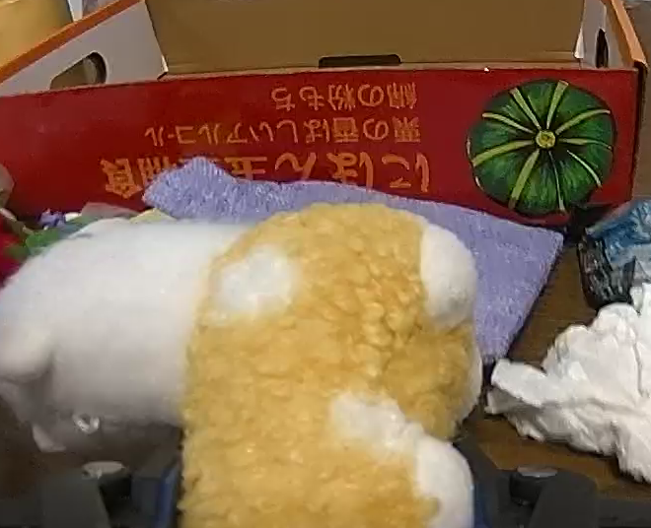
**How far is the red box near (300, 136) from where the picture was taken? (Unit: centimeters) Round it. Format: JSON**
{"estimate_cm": 30}

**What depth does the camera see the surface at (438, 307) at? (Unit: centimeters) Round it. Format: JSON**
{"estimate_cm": 13}

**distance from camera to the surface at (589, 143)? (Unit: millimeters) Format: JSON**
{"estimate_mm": 271}

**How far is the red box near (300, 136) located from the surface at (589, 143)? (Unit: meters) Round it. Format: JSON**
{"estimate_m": 0.12}

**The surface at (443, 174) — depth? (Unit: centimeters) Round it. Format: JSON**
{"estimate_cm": 30}

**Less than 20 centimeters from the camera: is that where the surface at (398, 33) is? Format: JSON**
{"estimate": false}

